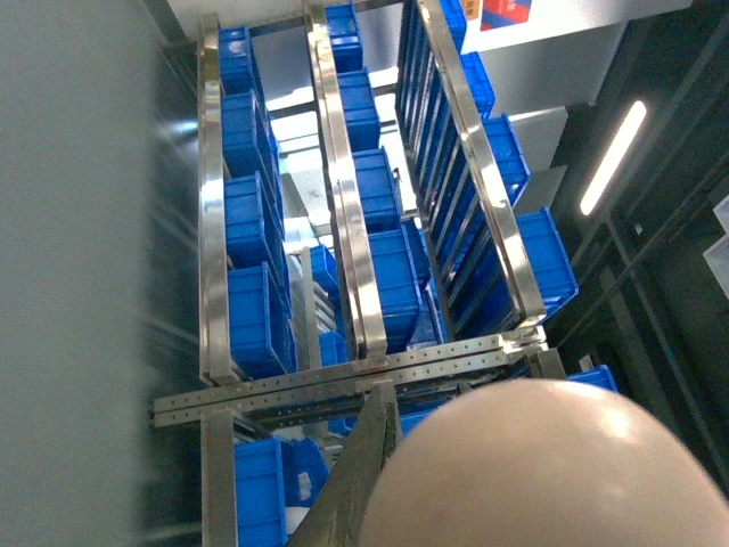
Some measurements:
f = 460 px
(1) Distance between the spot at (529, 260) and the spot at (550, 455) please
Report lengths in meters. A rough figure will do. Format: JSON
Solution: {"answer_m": 1.5}
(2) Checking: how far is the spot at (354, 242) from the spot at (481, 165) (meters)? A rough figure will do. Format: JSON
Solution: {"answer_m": 0.5}
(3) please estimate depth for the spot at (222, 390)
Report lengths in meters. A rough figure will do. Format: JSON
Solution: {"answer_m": 1.5}
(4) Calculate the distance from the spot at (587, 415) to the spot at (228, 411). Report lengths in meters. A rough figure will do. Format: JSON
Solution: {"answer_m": 1.5}
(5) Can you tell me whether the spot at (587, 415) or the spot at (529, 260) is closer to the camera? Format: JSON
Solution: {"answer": "spot at (587, 415)"}
